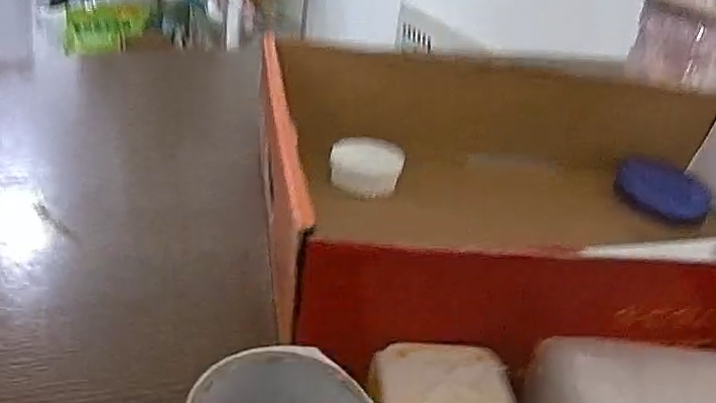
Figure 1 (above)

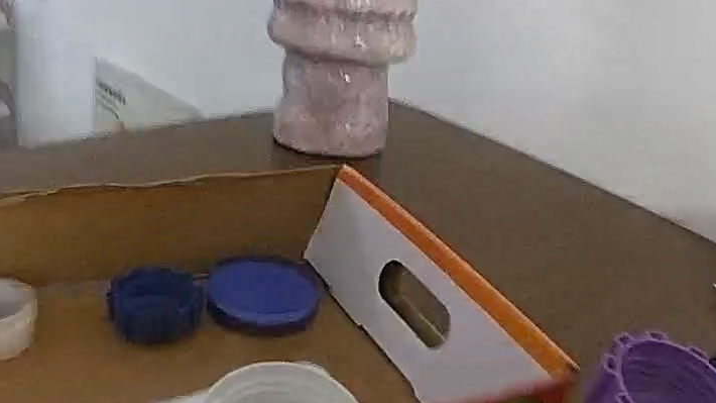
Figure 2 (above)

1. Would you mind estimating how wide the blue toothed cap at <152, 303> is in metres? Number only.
0.053
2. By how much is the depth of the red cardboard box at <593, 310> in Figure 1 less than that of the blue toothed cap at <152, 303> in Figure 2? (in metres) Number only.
0.148
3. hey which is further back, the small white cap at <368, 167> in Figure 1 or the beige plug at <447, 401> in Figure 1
small white cap
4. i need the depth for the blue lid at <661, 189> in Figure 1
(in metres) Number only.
0.440
